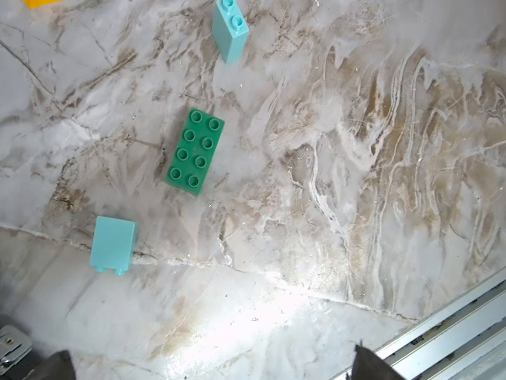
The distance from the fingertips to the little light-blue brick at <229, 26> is 23.0cm.
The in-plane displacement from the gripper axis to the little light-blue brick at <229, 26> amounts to 1.4cm to the right and 10.6cm up.
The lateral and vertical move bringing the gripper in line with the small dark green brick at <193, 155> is 1.6cm to the left and 1.5cm up.
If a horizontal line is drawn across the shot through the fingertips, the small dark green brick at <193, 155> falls above it.
